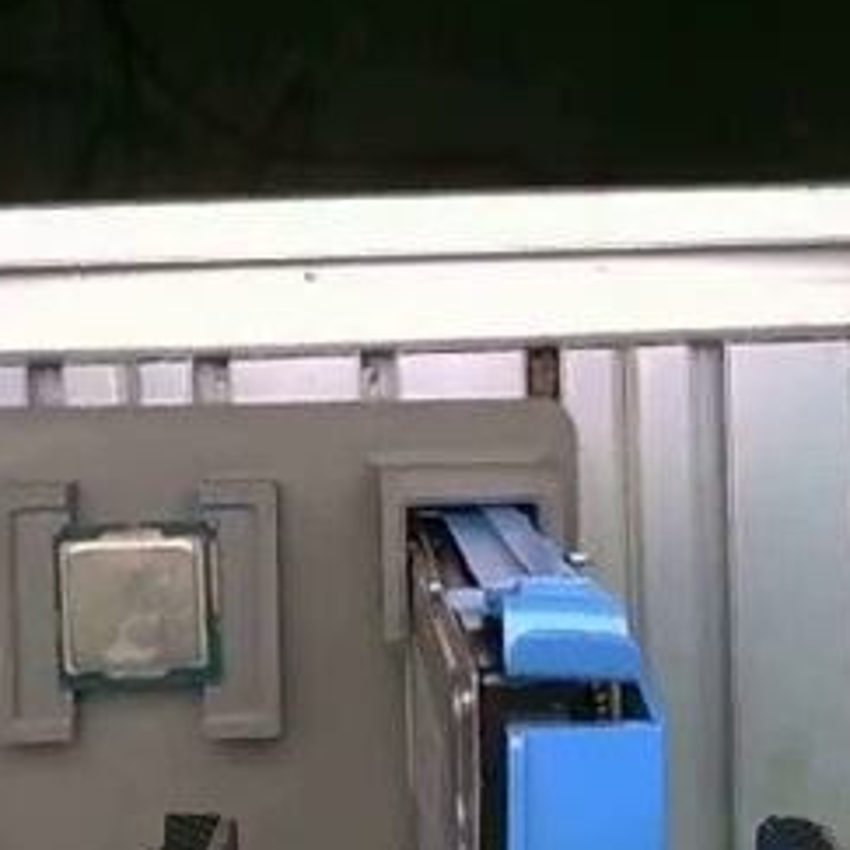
<question>Does the processor chip @ (131, 582) fit in 0.61 in of space side to side?</question>
<answer>no</answer>
